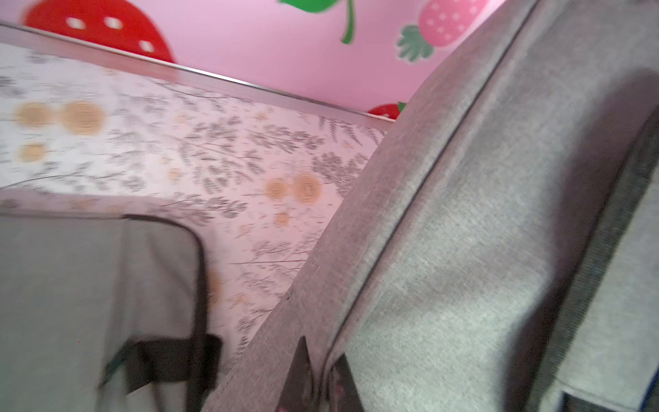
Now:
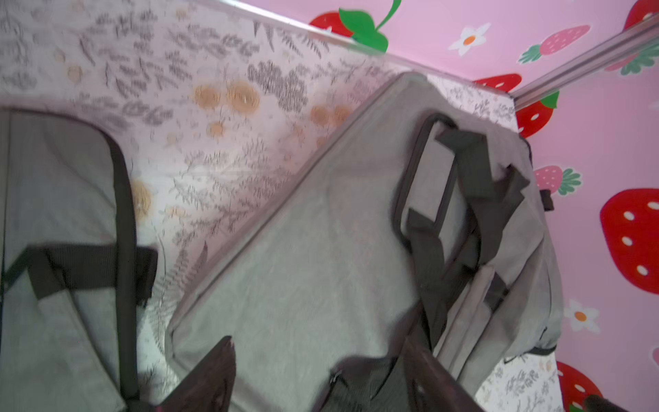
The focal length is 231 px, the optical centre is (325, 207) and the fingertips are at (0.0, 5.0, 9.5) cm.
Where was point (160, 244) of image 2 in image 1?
[225, 332]
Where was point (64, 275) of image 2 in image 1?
[151, 367]
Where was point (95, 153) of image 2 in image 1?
[181, 248]
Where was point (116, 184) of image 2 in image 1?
[196, 277]
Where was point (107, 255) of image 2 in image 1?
[184, 348]
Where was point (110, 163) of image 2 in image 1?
[192, 255]
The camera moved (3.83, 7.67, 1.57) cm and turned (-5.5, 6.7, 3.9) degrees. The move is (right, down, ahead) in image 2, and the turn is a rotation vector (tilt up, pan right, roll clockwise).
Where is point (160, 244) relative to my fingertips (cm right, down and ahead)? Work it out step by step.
In image 1: (225, 332)
Lens distortion: small, but non-square pixels can throw off triangulation
Depth: about 23.5 cm
Right of the camera: about -16.8 cm
Down from the camera: about 3.6 cm
Offset = (right, down, depth) - fingertips = (-16.8, 3.6, 23.5) - (0.0, 5.0, 9.5) = (-16.8, -1.4, 14.0) cm
Would the fingertips close on that exact spot? no
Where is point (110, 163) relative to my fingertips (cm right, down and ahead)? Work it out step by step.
In image 1: (192, 255)
Lens distortion: small
Without the rotation = (192, 255) rotated by (5.5, -6.7, -3.9) degrees = (159, 245)
Shift in y = 245 - 163 = 82 px
Pixels from centre = 245 - 207 = 38 px
Depth = (focal length * move down - pixels from centre * move ahead) / shift = (231 * 7.67 - 38 * 1.57) / 82 = (1771.77 - 59.66) / 82 = 1712.11 / 82 = 20.9 cm
Right of the camera: about -19.5 cm
Down from the camera: about -3.8 cm
Offset = (right, down, depth) - fingertips = (-19.5, -3.8, 20.9) - (0.0, 5.0, 9.5) = (-19.5, -8.8, 11.4) cm
Would the fingertips close on that exact spot? no
